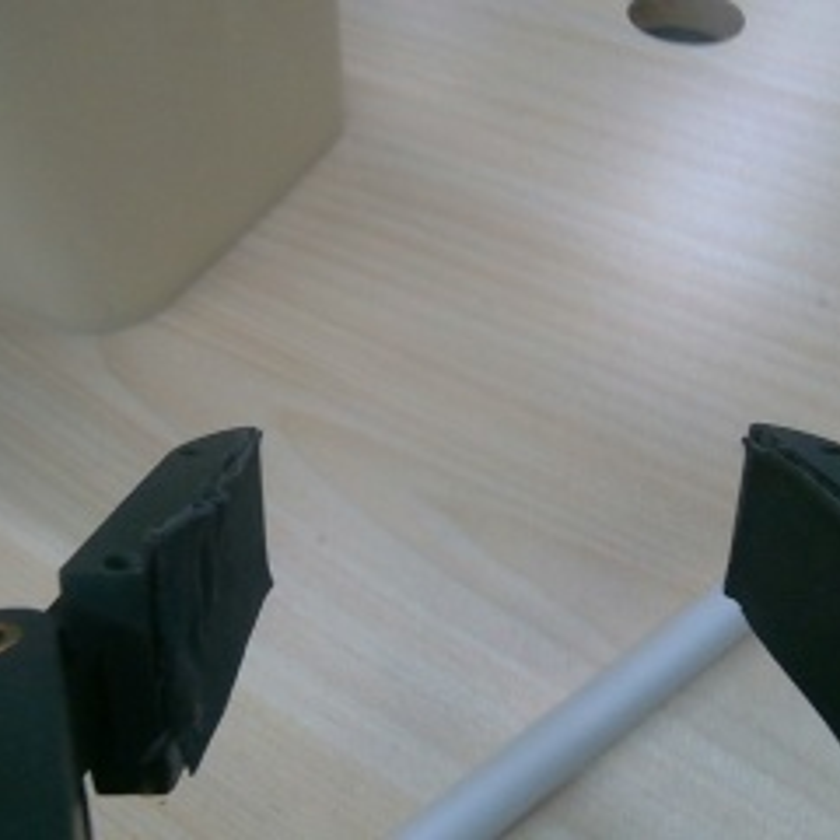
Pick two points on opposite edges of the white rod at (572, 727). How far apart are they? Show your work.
True size ≈ 1.2 cm
Opposite edges: (557, 708), (596, 757)
Size in pixels = √((596 − 557)² + (757 − 708)²) = 63 px
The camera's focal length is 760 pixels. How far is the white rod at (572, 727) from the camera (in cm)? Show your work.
Depth = focal length × true size / size in pixels = 760 × 1.2 / 63 = 14.5 cm
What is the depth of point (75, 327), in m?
0.224
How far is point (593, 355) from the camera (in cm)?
21.9
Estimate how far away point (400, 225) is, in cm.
25.1
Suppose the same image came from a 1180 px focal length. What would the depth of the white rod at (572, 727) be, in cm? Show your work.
Depth = focal length × true size / size in pixels = 1180 × 1.2 / 63 = 22.5 cm
